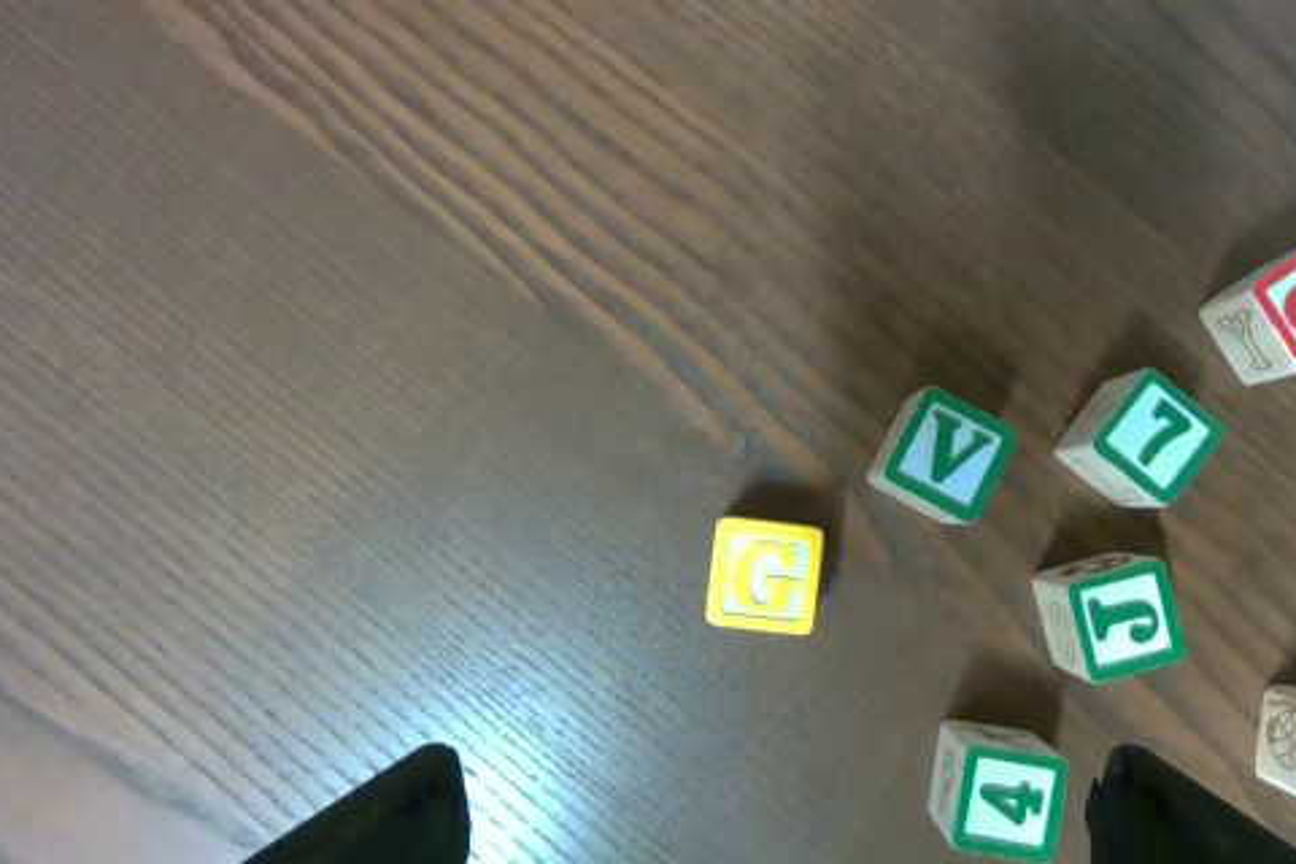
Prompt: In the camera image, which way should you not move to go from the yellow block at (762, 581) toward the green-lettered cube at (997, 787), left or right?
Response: left

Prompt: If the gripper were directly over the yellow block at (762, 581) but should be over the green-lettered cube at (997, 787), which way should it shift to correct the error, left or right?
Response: right

